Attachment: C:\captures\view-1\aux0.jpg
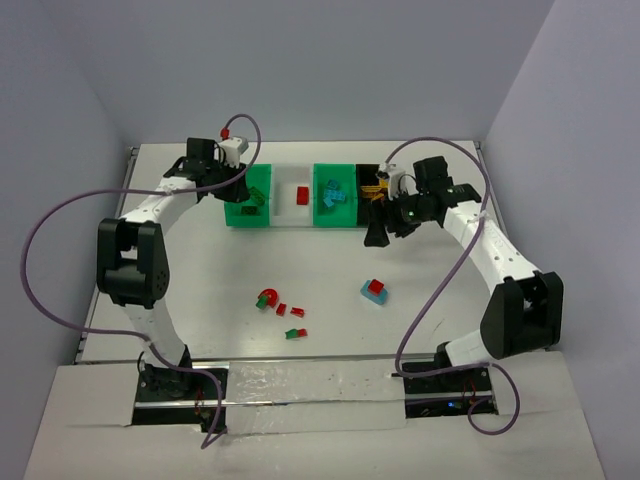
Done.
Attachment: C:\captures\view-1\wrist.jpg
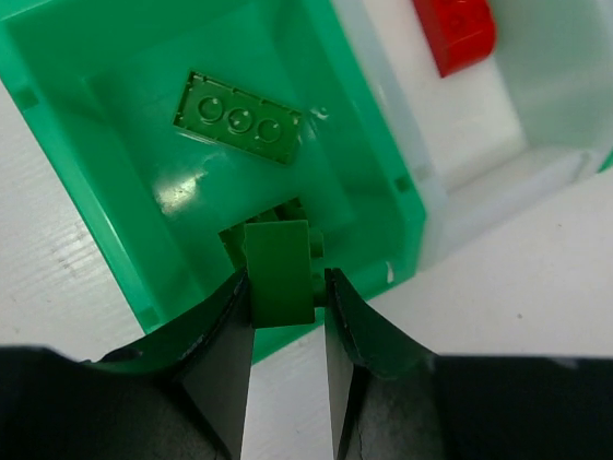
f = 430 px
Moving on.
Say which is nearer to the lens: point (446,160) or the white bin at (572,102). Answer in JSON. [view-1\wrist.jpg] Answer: {"answer": "white bin at (572,102)"}
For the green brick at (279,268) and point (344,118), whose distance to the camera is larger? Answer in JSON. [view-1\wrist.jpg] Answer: {"answer": "point (344,118)"}
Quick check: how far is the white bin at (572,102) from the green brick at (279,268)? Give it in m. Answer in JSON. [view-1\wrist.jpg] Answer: {"answer_m": 0.189}
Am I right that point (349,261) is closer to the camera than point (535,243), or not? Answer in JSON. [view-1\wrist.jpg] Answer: {"answer": true}
